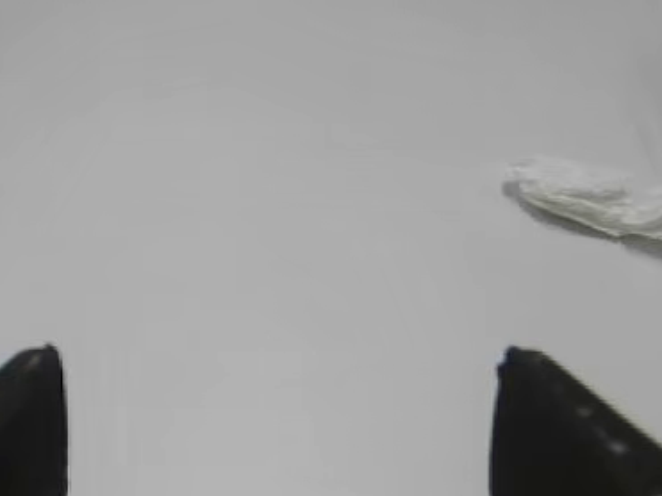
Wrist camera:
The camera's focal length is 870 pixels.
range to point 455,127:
0.512 m.
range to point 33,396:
0.103 m.
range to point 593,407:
0.103 m.
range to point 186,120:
0.506 m.
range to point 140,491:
0.368 m.
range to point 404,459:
0.383 m.
